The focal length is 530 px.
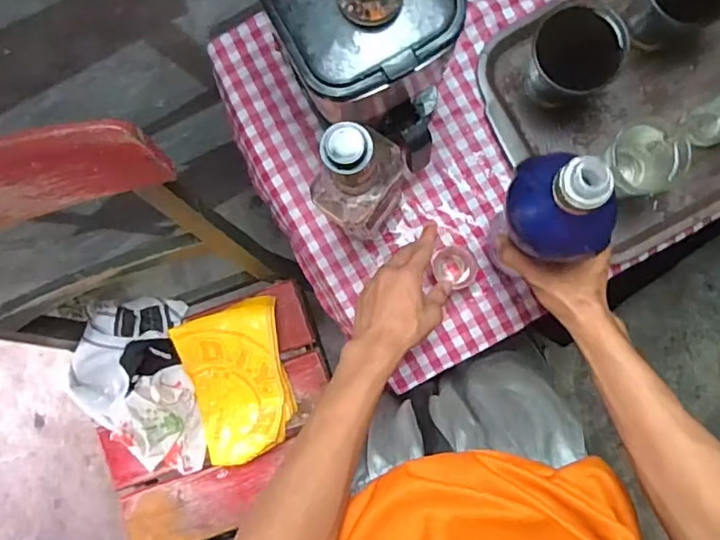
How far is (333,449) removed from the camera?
0.405 m

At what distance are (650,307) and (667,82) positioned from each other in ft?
2.584

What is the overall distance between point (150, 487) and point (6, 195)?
1.967 ft

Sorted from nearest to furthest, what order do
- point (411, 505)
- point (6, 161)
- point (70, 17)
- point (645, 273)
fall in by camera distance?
1. point (411, 505)
2. point (6, 161)
3. point (70, 17)
4. point (645, 273)

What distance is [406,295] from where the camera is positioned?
497 mm

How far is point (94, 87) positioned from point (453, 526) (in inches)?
24.35

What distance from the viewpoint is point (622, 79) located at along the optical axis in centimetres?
60.6

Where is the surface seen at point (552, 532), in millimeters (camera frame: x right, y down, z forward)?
(132, 180, 363)

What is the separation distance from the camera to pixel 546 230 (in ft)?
1.330

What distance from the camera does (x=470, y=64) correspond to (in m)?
0.614

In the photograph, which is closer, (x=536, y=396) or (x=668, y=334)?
(x=536, y=396)

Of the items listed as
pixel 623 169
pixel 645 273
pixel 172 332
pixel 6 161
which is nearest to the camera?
pixel 6 161

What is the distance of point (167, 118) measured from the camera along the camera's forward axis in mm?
795

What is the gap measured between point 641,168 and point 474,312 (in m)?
0.242

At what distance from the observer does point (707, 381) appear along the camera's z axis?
122.4 centimetres

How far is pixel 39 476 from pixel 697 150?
1550 millimetres

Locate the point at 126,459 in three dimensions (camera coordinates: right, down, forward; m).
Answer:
(-0.391, 0.317, 0.896)

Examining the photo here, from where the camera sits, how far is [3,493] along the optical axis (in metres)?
1.330

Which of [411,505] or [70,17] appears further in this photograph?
[70,17]

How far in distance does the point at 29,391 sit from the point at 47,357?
97mm

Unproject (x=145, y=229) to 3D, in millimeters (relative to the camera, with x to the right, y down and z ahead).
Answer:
(-461, -87, 1144)

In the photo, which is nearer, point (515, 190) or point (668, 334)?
point (515, 190)

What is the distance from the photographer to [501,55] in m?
0.613
